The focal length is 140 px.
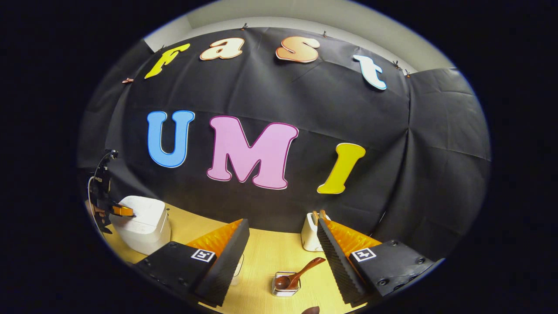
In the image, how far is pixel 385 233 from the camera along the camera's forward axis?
1.667ft

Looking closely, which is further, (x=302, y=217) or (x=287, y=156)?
(x=302, y=217)

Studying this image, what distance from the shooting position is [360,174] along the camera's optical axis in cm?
62.4

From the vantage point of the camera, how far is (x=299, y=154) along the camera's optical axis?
57.8 cm

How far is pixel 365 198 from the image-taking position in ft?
2.107

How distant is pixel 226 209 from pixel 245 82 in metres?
0.688

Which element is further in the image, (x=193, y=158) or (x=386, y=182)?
(x=386, y=182)

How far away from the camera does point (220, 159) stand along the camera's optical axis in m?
0.546

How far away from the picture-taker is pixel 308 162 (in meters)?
0.592

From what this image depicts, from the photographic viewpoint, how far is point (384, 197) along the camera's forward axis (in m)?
0.619

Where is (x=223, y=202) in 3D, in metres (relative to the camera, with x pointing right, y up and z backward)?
(-0.278, -0.228, -0.625)

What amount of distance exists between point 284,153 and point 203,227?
2.031 feet

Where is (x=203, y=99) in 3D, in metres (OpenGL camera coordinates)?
(-0.336, 0.307, -0.491)

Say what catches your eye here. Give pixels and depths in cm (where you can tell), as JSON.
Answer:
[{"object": "wire chopstick holder", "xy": [285, 285]}, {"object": "desk", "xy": [266, 257], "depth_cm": 47.2}]

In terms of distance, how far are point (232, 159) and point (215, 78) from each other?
0.430 meters

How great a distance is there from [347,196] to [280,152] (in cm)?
44.7

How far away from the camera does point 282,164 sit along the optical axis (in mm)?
575
